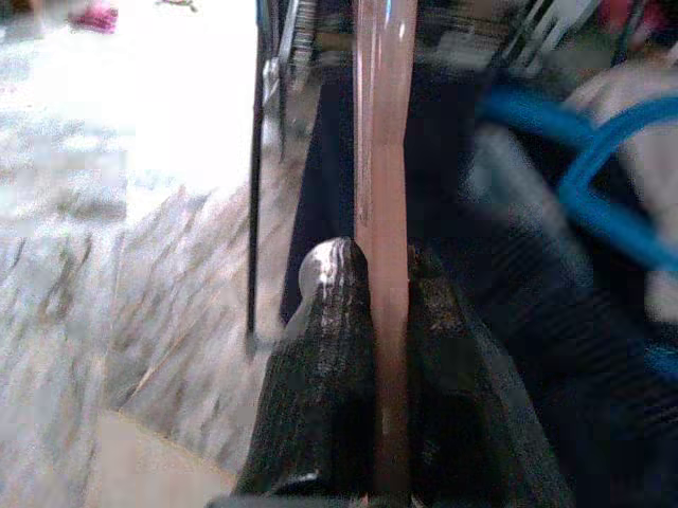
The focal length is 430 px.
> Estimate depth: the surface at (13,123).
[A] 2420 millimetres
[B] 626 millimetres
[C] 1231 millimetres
C
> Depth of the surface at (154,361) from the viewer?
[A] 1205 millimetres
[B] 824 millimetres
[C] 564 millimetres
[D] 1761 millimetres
B
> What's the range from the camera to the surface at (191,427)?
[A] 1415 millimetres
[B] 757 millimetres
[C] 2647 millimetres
B
